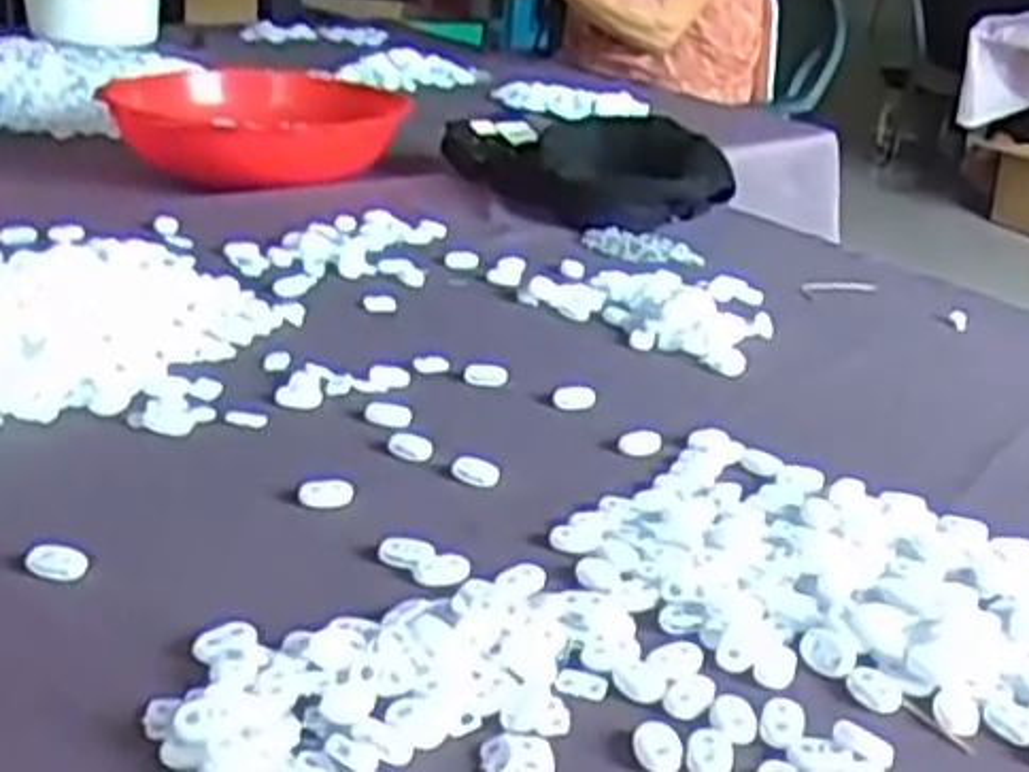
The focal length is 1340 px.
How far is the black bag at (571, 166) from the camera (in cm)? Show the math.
Edges: (460, 175), (731, 168)
Real span ~ 22.0 cm
Span in the image = sqrt((731 - 460)**2 + (175 - 168)**2) = 271 px
Depth = focal length * real span / span in the image = 1340 * 22.0 / 271 = 108.8 cm
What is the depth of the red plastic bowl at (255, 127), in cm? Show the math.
Edges: (103, 103), (413, 103)
Real span ~ 25.7 cm
Span in the image = 413 - 103 = 310 px
Depth = focal length * real span / span in the image = 1340 * 25.7 / 310 = 111.1 cm
